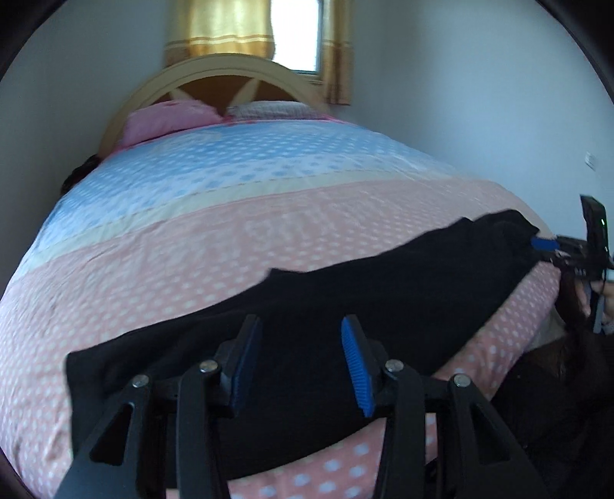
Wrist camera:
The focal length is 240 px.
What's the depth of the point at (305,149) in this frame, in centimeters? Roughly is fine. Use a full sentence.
The point at (305,149) lies at roughly 69 cm from the camera.
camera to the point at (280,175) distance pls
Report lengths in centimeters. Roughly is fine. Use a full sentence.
The point at (280,175) is at a depth of 49 cm.
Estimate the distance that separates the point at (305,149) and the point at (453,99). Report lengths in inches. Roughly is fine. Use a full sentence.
The Euclidean distance from the point at (305,149) to the point at (453,99) measures 62 in.
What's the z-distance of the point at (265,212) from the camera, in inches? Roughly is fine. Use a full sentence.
From where the picture was taken, the point at (265,212) is about 14 in away.
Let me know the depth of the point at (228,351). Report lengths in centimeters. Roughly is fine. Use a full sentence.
From the lens, the point at (228,351) is about 8 cm away.
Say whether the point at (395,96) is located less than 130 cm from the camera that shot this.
no
